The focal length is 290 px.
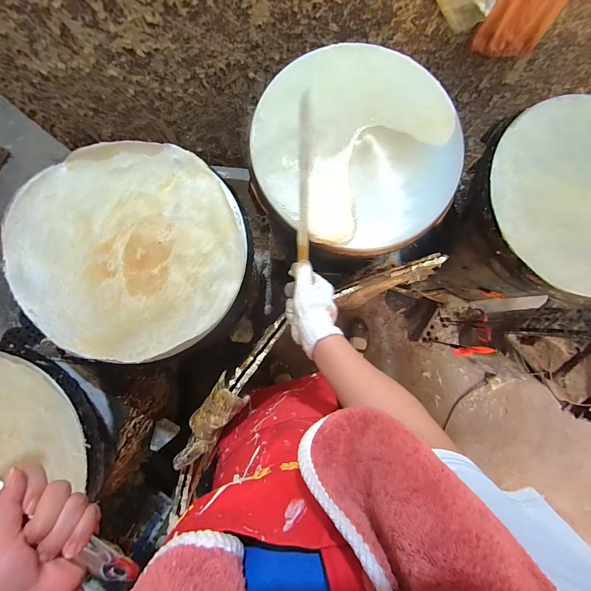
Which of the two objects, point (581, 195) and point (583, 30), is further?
point (583, 30)

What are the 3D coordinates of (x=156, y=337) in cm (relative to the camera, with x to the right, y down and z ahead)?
(-23.4, 7.1, 49.3)

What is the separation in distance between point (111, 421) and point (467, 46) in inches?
44.01

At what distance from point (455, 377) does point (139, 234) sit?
4.784 feet

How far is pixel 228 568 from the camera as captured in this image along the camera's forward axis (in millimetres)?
180

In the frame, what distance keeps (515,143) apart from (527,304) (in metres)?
1.183

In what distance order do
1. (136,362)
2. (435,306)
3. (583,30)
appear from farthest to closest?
(435,306), (583,30), (136,362)

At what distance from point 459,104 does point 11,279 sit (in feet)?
3.693

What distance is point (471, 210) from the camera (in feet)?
1.979

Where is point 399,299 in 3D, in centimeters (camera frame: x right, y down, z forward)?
(49.8, 1.8, 140.3)

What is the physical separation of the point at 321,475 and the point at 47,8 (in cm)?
108.2

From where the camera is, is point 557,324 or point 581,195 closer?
point 581,195

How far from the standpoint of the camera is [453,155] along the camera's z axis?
1.776ft

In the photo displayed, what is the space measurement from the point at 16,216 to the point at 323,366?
0.550 metres

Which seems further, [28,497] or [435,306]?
[435,306]

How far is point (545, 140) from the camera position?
55.2 cm

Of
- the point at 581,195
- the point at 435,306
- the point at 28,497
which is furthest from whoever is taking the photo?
the point at 435,306

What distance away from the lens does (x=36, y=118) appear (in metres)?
1.059

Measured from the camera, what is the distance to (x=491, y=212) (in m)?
0.544

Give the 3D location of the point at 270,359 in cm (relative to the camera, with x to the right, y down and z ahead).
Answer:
(-11.2, 29.0, 133.1)

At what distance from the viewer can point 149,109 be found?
0.989 metres

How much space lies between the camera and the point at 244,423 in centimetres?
65.3

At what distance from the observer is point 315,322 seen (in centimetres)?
42.3
